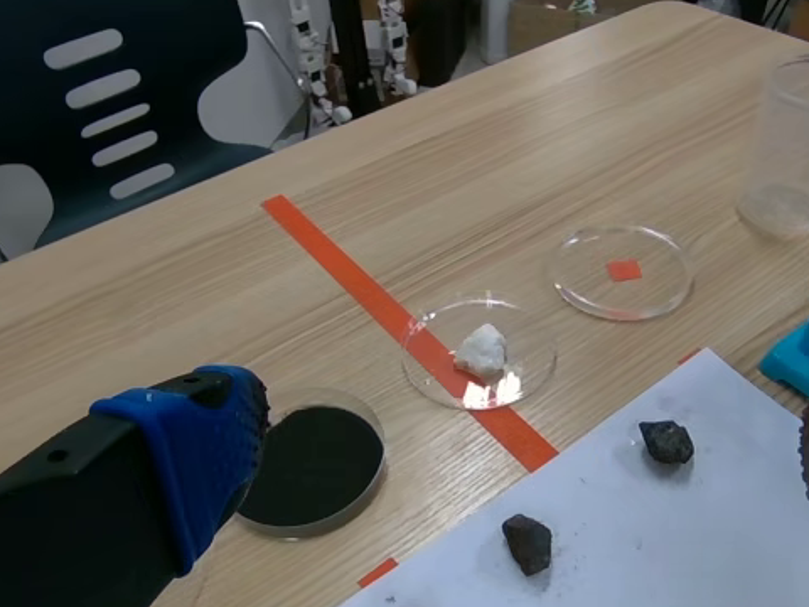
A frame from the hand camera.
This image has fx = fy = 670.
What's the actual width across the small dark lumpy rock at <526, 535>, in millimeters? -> 20 mm.
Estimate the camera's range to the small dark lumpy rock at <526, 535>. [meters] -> 0.297 m.
